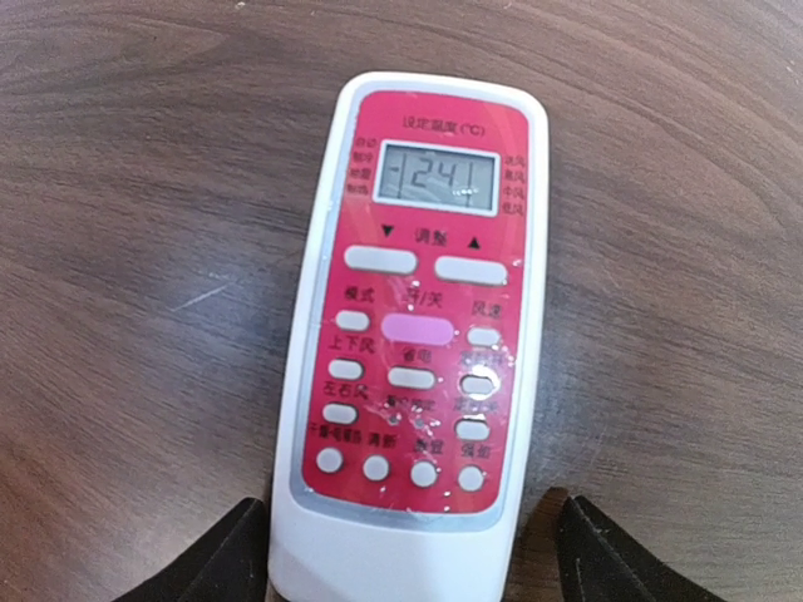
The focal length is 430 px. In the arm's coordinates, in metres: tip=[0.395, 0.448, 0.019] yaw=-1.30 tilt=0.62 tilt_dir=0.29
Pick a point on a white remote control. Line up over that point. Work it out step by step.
White remote control: at (408, 398)
Where the gripper would land: (414, 526)
Error right in the image: about 0.000 m
Error up in the image: about 0.032 m
Image right, in the arm's axes = (cos(yaw), sin(yaw)) = (cos(-1.30), sin(-1.30)) = (0.267, -0.964)
Image up, in the arm's axes = (-sin(yaw), cos(yaw)) = (0.964, 0.267)
Move = error right * image right + error up * image up = 0.000 * (0.267, -0.964) + 0.032 * (0.964, 0.267) = (0.031, 0.009) m
Goal = tip + move = (0.395, 0.448) + (0.031, 0.009) = (0.426, 0.457) m
Length of the move = sqrt(0.031^2 + 0.009^2) = 0.032 m
Lined up before the move (within 0.02 m)? 0.032 >= 0.02, so no
